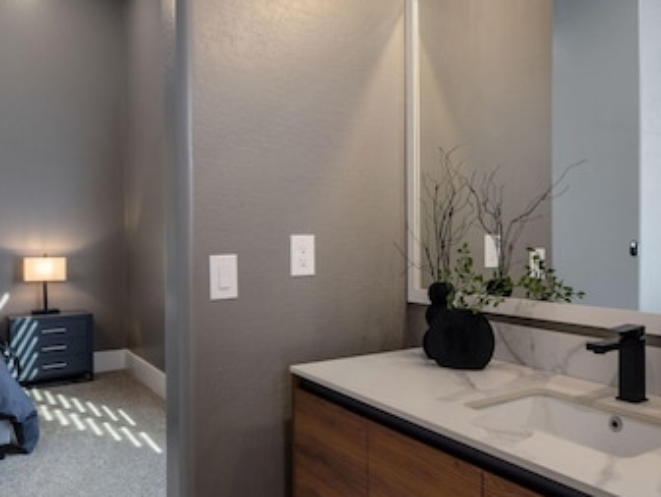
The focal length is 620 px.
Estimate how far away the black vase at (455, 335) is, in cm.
170.7
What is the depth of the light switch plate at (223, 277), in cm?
177.0
